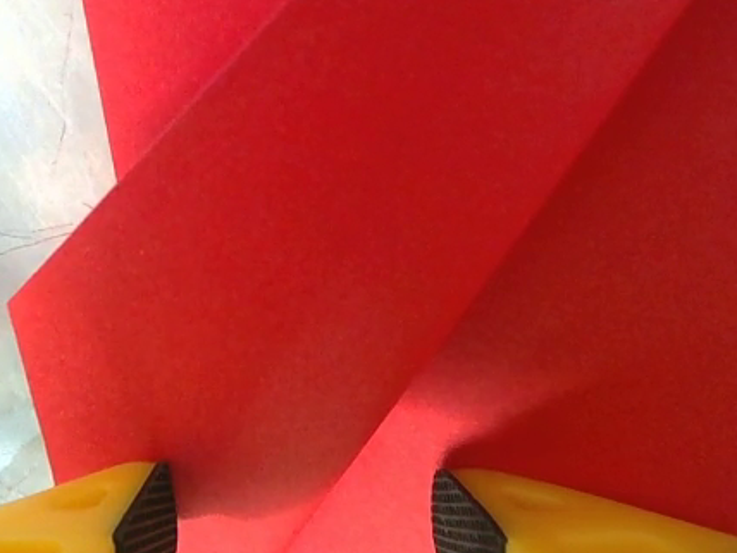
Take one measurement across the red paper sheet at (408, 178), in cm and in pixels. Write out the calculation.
Actual span ≈ 3.2 cm
Endpoints: (243, 54), (505, 251)
Apparent span = √((505 - 243)² + (251 - 54)²) = 328 px
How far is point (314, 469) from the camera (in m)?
0.085
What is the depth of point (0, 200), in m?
0.125
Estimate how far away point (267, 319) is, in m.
0.076
